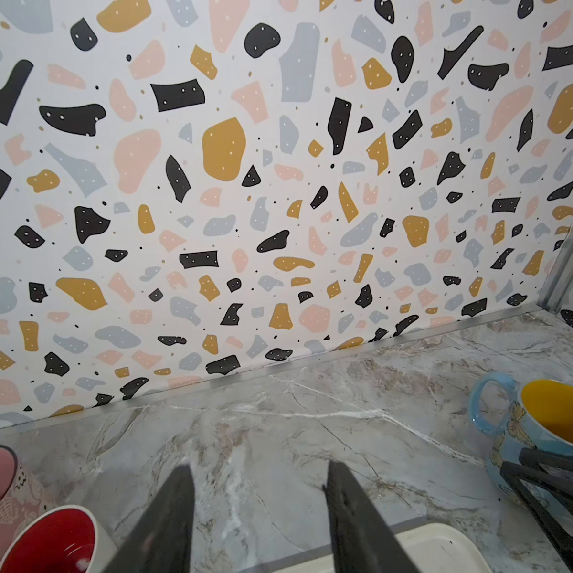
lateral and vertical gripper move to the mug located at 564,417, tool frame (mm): 330 to the right, 180 down
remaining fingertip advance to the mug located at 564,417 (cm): 19.6
